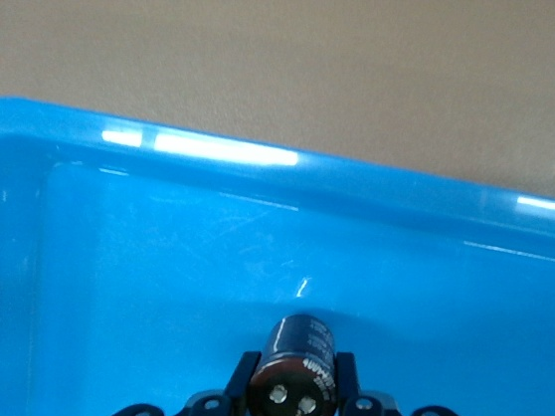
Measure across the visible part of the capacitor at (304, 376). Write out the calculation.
Real size ~ 2.8 cm
Edge pixels: (253, 376), (334, 376)
Size in the image = 334 - 253 = 81 px
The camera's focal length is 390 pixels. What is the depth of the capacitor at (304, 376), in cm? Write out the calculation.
Distance = focal length * real size / size in the image = 390 * 2.8 / 81 = 13.5 cm
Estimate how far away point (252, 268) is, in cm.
18.4
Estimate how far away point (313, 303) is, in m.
0.185
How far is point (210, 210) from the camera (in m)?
0.181
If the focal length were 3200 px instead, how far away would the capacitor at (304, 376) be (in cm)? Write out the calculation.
Distance = focal length * real size / size in the image = 3200 * 2.8 / 81 = 110.6 cm
